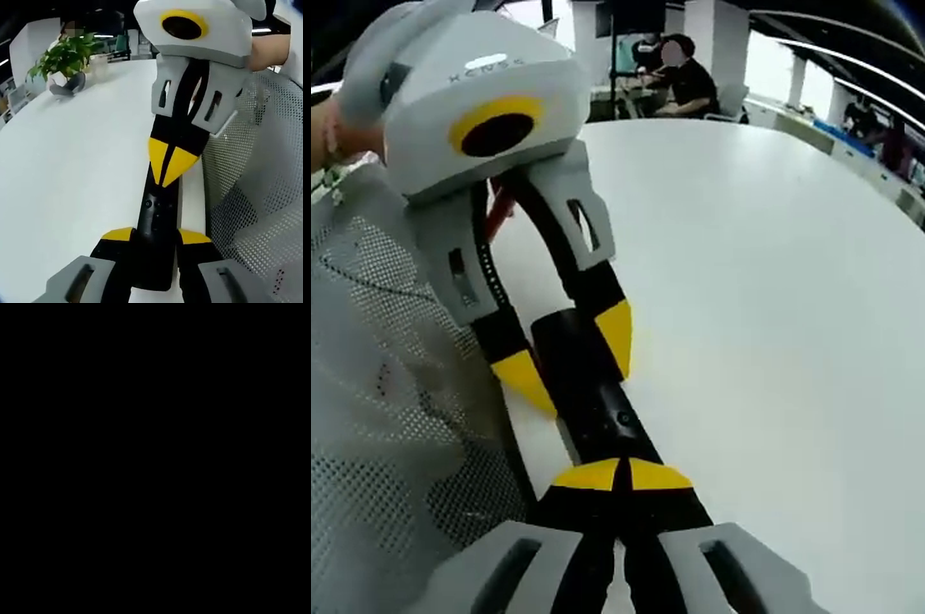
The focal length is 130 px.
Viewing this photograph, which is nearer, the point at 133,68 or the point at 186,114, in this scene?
the point at 186,114

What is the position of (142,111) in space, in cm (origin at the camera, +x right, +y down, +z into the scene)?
(-2.1, -9.0, 29.4)

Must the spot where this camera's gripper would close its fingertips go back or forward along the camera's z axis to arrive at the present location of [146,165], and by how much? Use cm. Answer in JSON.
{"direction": "forward", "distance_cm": 6.5}

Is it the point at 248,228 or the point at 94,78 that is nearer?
the point at 248,228

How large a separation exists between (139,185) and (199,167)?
3.35 inches

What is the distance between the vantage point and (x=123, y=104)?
0.33 meters

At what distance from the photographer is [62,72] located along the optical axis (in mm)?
425

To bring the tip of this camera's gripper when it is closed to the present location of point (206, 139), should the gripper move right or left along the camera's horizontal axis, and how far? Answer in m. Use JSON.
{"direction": "right", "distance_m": 0.043}

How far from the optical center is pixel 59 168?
7.34 inches

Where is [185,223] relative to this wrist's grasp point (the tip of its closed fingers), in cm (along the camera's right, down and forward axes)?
(3.2, 1.5, 0.5)

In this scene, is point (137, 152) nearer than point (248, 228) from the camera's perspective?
No

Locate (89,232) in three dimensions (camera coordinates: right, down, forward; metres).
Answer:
(-0.072, 0.089, 0.118)

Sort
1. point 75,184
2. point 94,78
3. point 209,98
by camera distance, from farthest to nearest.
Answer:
point 94,78
point 75,184
point 209,98

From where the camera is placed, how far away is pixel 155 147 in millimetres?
128

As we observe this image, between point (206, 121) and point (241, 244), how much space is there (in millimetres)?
155

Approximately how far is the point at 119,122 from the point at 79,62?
43.9 centimetres

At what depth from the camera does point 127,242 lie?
0.08 metres

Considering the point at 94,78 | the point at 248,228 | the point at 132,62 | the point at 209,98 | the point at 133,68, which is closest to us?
the point at 209,98

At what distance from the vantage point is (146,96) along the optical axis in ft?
1.19

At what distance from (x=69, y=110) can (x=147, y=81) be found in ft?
1.02

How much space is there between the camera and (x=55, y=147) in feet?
0.74

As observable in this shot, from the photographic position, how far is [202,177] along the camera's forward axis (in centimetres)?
16.4

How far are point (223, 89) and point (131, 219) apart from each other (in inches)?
6.03

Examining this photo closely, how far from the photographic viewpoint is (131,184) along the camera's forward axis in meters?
0.16

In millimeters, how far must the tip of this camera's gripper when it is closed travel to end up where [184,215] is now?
35

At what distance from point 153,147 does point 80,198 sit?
11.6cm

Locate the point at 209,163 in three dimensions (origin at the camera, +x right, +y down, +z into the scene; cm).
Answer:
(9.6, 1.9, 20.4)
